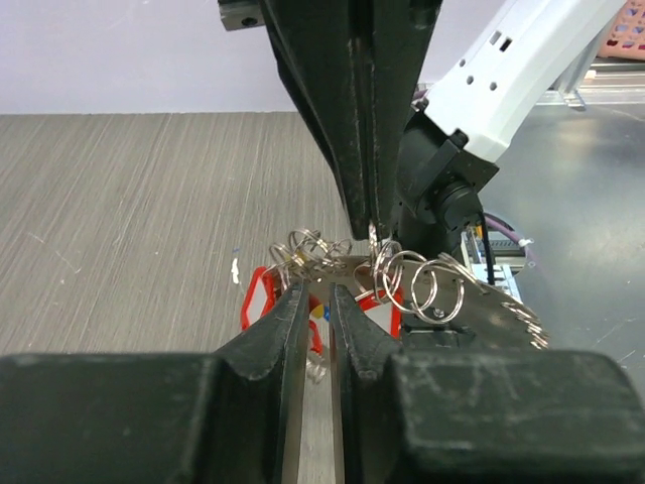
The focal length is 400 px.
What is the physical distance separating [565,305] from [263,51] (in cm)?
50.4

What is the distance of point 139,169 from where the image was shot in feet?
1.668

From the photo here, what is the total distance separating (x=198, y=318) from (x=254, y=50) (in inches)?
15.85

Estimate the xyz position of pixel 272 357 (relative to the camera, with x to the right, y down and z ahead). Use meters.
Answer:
(-0.010, 0.022, 0.076)

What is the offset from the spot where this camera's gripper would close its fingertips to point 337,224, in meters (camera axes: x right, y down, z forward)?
(0.018, -0.039, 0.294)

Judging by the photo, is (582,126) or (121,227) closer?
(121,227)

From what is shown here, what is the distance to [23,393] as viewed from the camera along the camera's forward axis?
3.3 centimetres

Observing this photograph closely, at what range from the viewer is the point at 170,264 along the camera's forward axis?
41.6 centimetres

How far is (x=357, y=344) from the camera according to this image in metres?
0.086

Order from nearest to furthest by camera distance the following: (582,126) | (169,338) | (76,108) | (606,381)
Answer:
1. (606,381)
2. (169,338)
3. (582,126)
4. (76,108)

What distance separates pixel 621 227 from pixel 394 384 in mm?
502

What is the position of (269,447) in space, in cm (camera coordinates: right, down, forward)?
(-0.9, 3.4, 6.5)

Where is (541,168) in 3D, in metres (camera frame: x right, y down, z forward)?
(0.272, -0.093, 0.487)

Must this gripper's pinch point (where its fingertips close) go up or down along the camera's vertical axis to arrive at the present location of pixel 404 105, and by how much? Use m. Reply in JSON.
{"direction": "up", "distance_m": 0.056}

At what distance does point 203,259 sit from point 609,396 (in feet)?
1.359

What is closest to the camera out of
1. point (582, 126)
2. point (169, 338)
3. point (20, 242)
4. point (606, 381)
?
point (606, 381)

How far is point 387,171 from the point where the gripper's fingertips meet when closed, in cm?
5.1

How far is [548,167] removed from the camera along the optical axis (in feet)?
1.600

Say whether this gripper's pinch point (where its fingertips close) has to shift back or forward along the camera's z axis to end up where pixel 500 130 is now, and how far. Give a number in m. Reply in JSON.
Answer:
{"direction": "forward", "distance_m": 0.132}

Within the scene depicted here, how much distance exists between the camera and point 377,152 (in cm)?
12.1

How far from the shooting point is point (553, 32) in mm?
245

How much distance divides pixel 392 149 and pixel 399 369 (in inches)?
3.68

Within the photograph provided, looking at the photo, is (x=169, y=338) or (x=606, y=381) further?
(x=169, y=338)

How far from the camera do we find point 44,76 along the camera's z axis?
60.2cm

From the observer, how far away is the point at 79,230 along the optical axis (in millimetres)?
448

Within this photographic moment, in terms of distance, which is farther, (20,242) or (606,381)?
(20,242)

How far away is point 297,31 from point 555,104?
0.603 meters
